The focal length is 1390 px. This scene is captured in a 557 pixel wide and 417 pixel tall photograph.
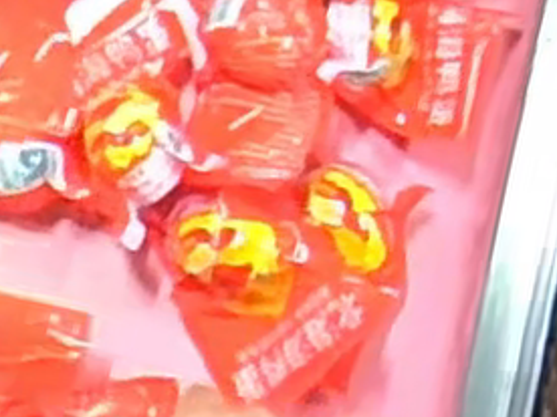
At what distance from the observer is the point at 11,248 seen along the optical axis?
2.208 ft

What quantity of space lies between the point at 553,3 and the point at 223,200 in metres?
0.21

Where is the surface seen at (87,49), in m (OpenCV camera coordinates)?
(-0.093, -0.078, 0.671)

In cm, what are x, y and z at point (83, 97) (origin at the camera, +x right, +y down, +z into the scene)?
(-9.4, -5.3, 66.3)

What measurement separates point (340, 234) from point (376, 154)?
0.06m

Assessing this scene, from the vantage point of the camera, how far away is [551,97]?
2.281 ft

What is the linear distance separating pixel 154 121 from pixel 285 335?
0.12 meters

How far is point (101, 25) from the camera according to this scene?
0.68 metres

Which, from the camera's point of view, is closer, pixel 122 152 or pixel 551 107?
pixel 122 152

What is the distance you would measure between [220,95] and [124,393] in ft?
0.48

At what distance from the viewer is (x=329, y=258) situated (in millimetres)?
634

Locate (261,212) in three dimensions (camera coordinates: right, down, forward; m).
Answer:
(-0.008, 0.002, 0.644)

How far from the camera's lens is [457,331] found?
0.68 m

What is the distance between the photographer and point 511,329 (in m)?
0.68

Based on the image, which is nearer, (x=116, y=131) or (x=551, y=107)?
(x=116, y=131)

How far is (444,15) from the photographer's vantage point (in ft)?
2.21

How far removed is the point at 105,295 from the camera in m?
0.67

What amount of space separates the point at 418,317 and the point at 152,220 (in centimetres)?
13.6

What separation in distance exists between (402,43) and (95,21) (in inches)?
5.95

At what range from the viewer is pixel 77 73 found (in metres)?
0.67
